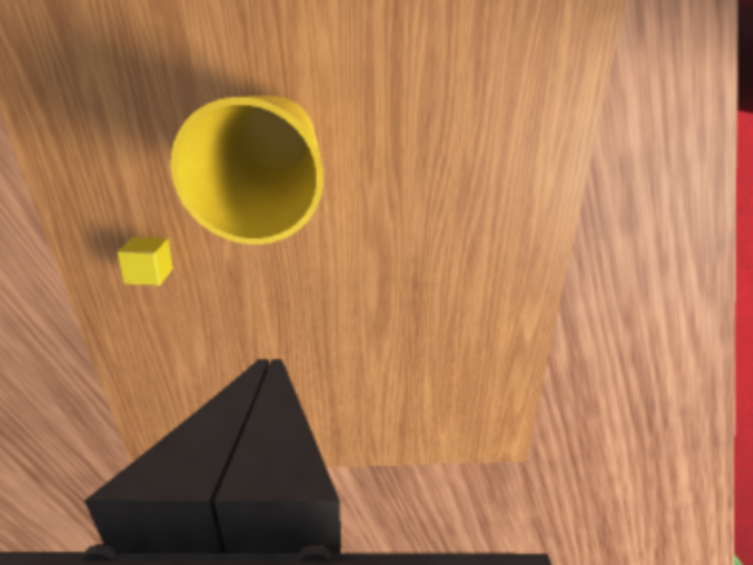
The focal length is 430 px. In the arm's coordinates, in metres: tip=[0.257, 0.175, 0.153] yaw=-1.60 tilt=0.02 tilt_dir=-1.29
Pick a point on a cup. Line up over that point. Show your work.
Cup: pixel (248, 168)
Going straight down, the gripper lands at: (316, 180)
Offset right in the picture ≈ -0.041 m
Offset up in the picture ≈ 0.014 m
Picture right, in the arm's axes = (cos(yaw), sin(yaw)) = (cos(-1.60), sin(-1.60)) = (-0.029, -1.000)
Picture up, in the arm's axes = (-sin(yaw), cos(yaw)) = (1.000, -0.029)
Move = offset right × picture right + offset up × picture up = -0.041 × (-0.029, -1.000) + 0.014 × (1.000, -0.029) = (0.015, 0.041) m
Goal = tip + move = (0.257, 0.175) + (0.015, 0.041) = (0.272, 0.216) m
Length of the move = √(0.015² + 0.041²) = 0.044 m
Lined up to begin with (within 0.02 m)? 0.044 ≥ 0.02, so no
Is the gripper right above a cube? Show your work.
Cube: pixel (145, 260)
Going straight down, the gripper lands at: (316, 180)
Offset right in the picture ≈ -0.115 m
Offset up in the picture ≈ -0.046 m
Picture right, in the arm's axes = (cos(yaw), sin(yaw)) = (cos(-1.60), sin(-1.60)) = (-0.029, -1.000)
Picture up, in the arm's axes = (-sin(yaw), cos(yaw)) = (1.000, -0.029)
Move = offset right × picture right + offset up × picture up = -0.115 × (-0.029, -1.000) + (-0.046) × (1.000, -0.029) = (-0.043, 0.116) m
Goal = tip + move = (0.257, 0.175) + (-0.043, 0.116) = (0.214, 0.291) m
Length of the move = √((-0.043)² + 0.116²) = 0.124 m
Lined up (within 0.02 m)? 0.124 ≥ 0.02, so no
